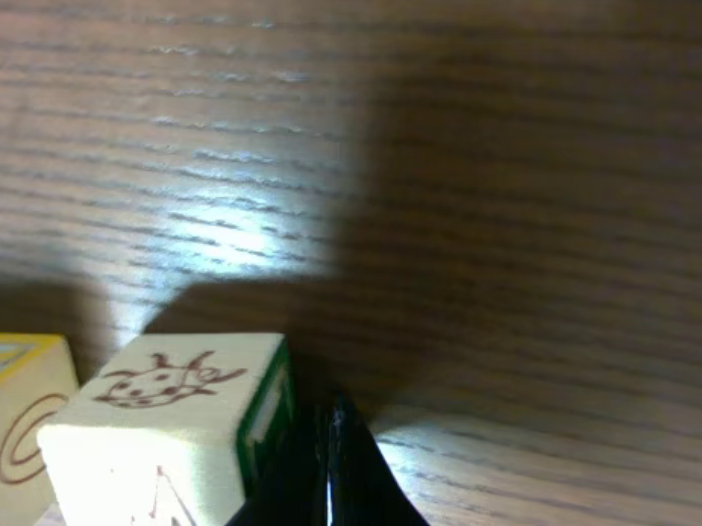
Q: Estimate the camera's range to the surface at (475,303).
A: Looks like 0.087 metres.
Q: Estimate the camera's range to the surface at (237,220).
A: Looks like 0.086 metres.
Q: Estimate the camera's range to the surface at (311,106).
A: Looks like 0.079 metres.
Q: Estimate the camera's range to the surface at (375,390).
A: Looks like 0.095 metres.
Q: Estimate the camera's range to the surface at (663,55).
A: Looks like 0.071 metres.
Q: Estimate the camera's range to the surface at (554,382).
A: Looks like 0.090 metres.
